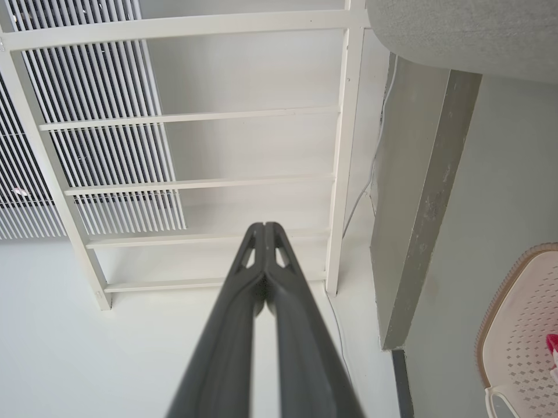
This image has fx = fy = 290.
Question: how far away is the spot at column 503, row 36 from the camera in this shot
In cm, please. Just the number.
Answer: 18.5

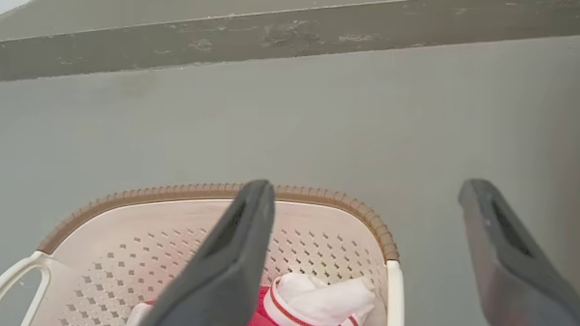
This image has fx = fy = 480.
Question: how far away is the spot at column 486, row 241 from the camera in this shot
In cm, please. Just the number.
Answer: 8.4

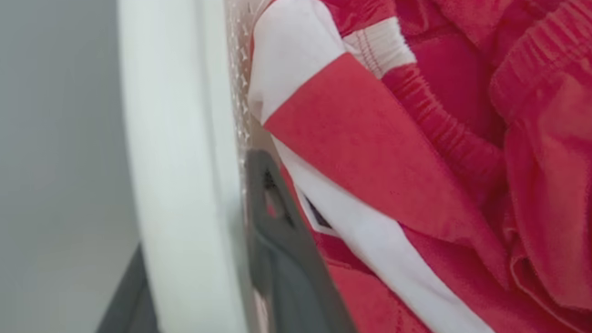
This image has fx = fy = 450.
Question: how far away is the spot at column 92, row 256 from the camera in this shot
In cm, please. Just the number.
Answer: 34.1

